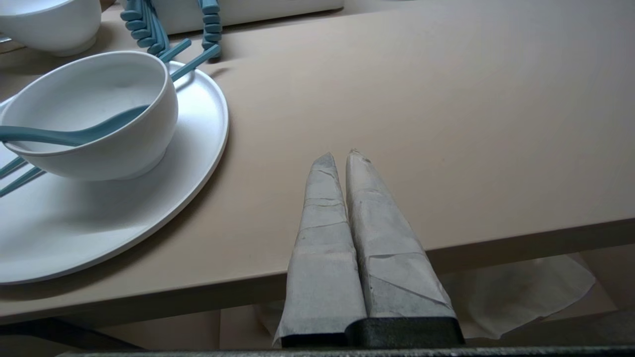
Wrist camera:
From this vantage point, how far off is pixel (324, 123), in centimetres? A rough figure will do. Roughly 27 centimetres.
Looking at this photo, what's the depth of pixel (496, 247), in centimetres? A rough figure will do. Approximately 20 centimetres.
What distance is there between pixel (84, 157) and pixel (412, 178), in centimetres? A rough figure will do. Just about 21 centimetres.
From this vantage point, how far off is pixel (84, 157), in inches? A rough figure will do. That's 8 inches.
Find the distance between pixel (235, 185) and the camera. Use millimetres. Looks like 234 millimetres.
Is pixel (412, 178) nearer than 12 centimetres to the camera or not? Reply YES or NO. NO.
